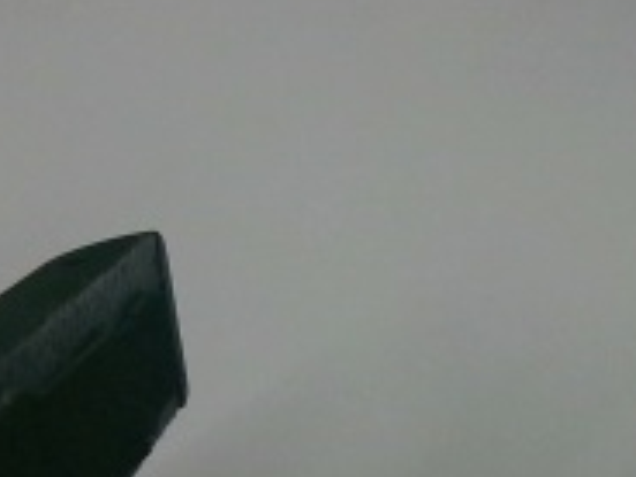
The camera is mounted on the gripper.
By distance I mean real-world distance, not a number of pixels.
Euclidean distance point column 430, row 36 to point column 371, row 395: 18 centimeters.
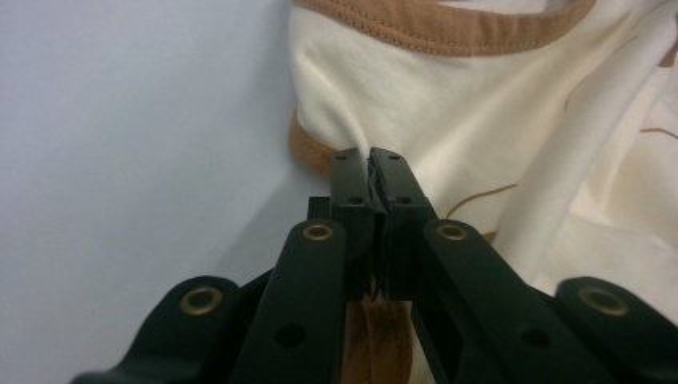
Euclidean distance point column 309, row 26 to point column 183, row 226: 8 centimeters.
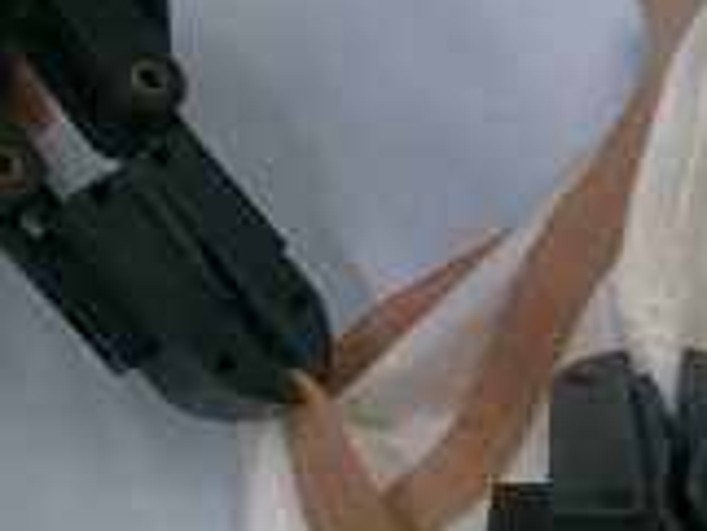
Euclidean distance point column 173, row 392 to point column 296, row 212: 5 centimeters.
